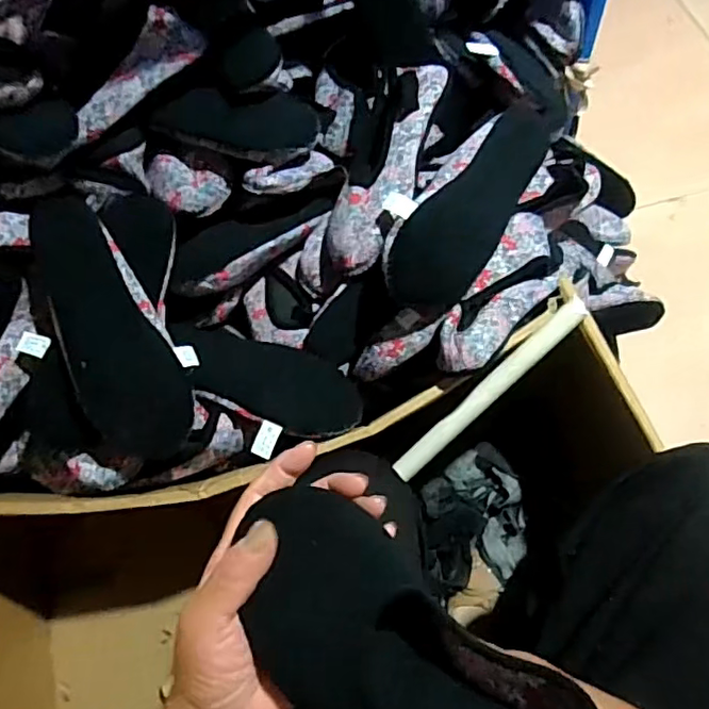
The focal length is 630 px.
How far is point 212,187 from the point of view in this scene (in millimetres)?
739

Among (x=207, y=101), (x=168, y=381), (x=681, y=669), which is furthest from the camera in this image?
(x=207, y=101)

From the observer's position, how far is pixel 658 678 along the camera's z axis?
0.406 meters

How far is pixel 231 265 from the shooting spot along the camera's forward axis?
0.683 meters

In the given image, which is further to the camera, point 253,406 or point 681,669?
point 253,406

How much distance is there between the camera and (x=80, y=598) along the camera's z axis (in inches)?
33.29

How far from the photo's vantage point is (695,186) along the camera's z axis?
1.151 meters

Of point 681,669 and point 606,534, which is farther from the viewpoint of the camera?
point 606,534

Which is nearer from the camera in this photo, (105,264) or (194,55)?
(105,264)

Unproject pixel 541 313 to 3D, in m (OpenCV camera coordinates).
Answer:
(0.202, -0.044, 0.669)

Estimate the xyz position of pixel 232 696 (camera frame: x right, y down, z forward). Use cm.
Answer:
(-6.1, 17.1, 31.3)

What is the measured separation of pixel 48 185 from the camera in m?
0.727

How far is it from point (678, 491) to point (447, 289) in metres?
0.309

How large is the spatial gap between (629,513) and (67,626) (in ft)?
2.330

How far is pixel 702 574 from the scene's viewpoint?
41.8cm

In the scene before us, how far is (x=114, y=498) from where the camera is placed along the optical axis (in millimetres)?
620

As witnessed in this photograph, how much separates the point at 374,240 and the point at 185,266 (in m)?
0.224

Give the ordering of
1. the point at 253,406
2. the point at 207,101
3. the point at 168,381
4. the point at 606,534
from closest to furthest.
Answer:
the point at 606,534
the point at 168,381
the point at 207,101
the point at 253,406

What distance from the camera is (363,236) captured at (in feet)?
2.180

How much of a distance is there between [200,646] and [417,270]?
426mm

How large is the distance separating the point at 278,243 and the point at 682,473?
47.2cm

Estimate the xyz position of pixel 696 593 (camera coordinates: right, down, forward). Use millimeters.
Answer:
(238, 166, 416)

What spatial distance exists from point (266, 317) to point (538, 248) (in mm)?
309
